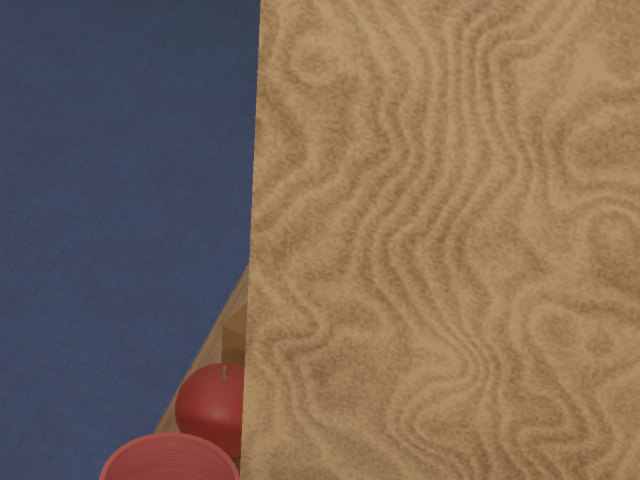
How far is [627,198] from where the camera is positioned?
1133mm

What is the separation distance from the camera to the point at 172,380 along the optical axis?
2.67 m

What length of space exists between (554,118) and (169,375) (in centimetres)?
159.3

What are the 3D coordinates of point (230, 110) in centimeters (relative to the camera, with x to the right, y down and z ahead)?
(-11.1, -16.1, 301.9)

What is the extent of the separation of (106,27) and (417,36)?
6.720ft

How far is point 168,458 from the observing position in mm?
1434

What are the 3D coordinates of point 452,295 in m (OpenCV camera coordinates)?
(0.066, 0.028, 1.212)

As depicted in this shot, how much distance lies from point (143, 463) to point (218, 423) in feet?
0.23

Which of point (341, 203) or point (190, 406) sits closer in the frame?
point (341, 203)

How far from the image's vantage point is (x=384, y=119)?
115.5 centimetres

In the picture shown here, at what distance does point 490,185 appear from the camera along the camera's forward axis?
1157 mm

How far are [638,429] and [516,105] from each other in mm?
202

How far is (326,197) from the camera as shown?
3.937 ft

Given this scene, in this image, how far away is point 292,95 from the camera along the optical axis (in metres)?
1.17

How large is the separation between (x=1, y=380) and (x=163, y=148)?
1.421ft

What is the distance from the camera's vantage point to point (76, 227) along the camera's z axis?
112.01 inches

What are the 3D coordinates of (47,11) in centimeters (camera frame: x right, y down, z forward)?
(-35.4, -29.7, 315.0)

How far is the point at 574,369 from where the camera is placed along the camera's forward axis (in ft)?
3.98

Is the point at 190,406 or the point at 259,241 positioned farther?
the point at 190,406

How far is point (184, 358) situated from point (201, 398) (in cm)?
121.2

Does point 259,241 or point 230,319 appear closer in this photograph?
point 259,241
